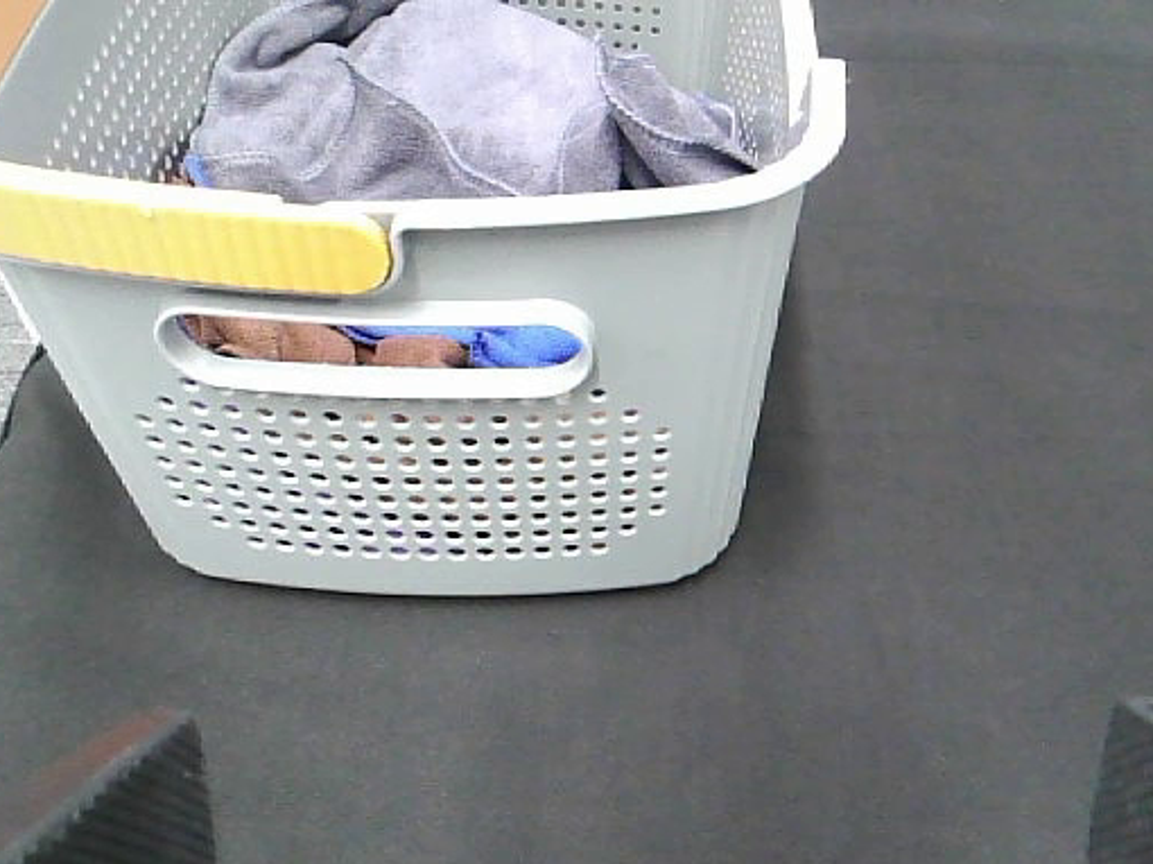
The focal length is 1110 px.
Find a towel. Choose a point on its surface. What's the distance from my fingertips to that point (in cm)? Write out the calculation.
Where the fingertips would meet: at (650, 786), depth ≈ 12.1 cm
Towel: at (453, 102), depth ≈ 50.0 cm
Ahead = object depth - fingertip depth = 50.0 - 12.1 = 37.9 cm
Right of the fingertips ≈ -8.8 cm
Down from the fingertips ≈ -20.6 cm
Total distance = √(ahead² + right² + down²) = √(37.9² + (-8.8)² + (-20.6)²) = 44.0 cm
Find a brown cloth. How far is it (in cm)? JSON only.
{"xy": [295, 344], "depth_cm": 43.2}
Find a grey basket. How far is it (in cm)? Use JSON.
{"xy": [453, 478], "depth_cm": 36.5}
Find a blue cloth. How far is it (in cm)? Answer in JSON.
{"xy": [525, 349], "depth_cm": 42.6}
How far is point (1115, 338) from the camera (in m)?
0.54
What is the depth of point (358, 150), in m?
0.46
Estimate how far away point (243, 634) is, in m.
0.42
